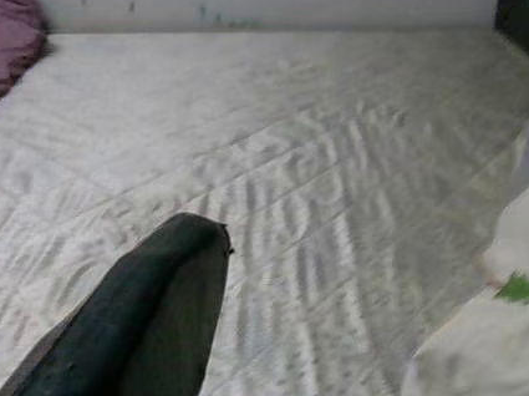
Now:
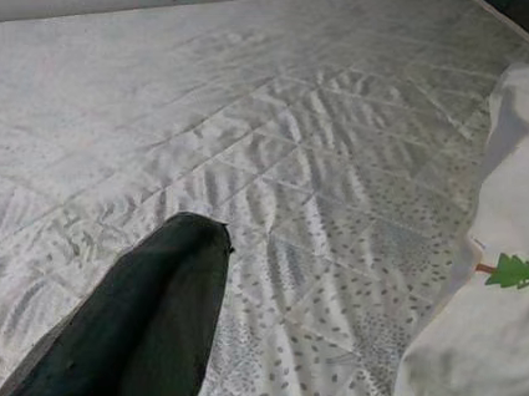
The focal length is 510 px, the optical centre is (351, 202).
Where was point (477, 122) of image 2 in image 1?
[502, 162]
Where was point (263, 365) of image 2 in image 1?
[283, 355]
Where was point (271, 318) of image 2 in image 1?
[295, 315]
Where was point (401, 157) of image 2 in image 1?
[428, 186]
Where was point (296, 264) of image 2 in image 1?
[322, 270]
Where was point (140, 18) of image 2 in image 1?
[199, 40]
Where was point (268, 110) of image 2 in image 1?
[308, 132]
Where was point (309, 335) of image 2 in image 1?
[328, 334]
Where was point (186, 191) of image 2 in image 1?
[227, 196]
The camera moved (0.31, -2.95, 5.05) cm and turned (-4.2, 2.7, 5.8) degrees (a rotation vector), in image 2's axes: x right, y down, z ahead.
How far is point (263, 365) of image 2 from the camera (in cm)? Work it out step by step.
In image 1: (283, 355)
Lens distortion: small
Corrected for the turn = (283, 355) rotated by (4.2, -2.7, -5.8) degrees = (274, 323)
Disparity in y = 323 - 365 = -42 px
Pixels from centre = 323 - 202 = 121 px
Depth = (focal length * move down - pixels from centre * move ahead) / disparity = (510 * (-2.95) - 121 * 5.05) / (-42) = (-1504.5 - 611.05) / (-42) = -2115.55 / (-42) = 50.4 cm
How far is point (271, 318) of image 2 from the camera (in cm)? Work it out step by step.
In image 1: (295, 315)
Lens distortion: small
Corrected for the turn = (295, 315) rotated by (4.2, -2.7, -5.8) degrees = (281, 283)
Disparity in y = 283 - 318 = -35 px
Pixels from centre = 283 - 202 = 81 px
Depth = (focal length * move down - pixels from centre * move ahead) / disparity = (510 * (-2.95) - 81 * 5.05) / (-35) = (-1504.5 - 409.05) / (-35) = -1913.55 / (-35) = 54.7 cm
